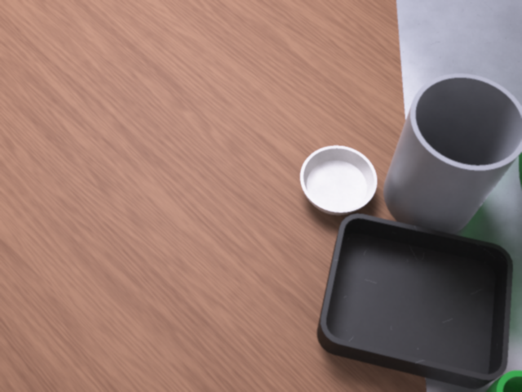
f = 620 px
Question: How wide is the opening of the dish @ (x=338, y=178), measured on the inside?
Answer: roughly 5.3 centimeters

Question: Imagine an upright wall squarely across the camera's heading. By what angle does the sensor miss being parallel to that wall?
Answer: roughly 62 deg

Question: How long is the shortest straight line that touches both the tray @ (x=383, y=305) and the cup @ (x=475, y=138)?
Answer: roughly 0.8 centimeters

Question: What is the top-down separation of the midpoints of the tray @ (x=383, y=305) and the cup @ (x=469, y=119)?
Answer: roughly 9.1 centimeters

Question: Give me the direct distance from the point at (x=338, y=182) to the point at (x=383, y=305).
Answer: roughly 10.2 centimeters

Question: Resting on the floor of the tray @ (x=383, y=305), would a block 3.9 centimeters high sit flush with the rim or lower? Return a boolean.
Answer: false

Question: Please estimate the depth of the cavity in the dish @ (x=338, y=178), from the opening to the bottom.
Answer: roughly 1.2 centimeters

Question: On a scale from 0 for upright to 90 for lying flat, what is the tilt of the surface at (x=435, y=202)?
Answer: roughly 1 deg

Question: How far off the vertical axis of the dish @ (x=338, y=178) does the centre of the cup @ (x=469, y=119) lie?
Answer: roughly 7.2 centimeters

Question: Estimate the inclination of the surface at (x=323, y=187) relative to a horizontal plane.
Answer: roughly 0 deg

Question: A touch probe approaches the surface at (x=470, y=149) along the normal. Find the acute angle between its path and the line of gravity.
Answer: roughly 89 deg

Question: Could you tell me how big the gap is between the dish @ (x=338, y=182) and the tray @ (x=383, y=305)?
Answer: roughly 0.8 centimeters

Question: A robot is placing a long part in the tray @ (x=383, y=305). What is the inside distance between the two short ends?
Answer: roughly 11.3 centimeters

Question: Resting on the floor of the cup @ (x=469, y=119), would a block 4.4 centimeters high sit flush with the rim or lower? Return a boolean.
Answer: true

